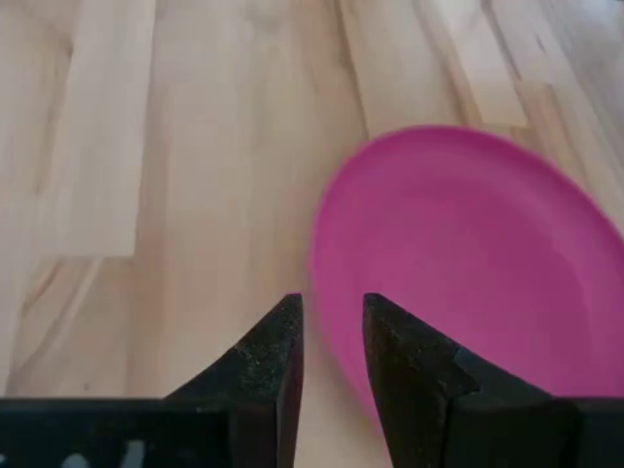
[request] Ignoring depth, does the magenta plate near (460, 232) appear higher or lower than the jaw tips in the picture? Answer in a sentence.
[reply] In the picture, the magenta plate near (460, 232) appears higher than the jaw tips.
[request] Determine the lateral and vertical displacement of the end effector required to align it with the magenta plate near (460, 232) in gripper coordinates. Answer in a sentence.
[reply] The in-plane displacement from the gripper axis to the magenta plate near (460, 232) amounts to 8.6 centimeters to the right and 3.0 centimeters down.
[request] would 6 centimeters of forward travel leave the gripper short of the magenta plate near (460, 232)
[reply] Yep.
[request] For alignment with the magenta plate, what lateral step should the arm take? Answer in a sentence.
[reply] Taken left-right from the claw, the magenta plate is located 8.6 centimeters to the right.
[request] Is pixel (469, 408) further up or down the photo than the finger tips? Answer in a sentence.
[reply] Pixel (469, 408) is further down in the photo.
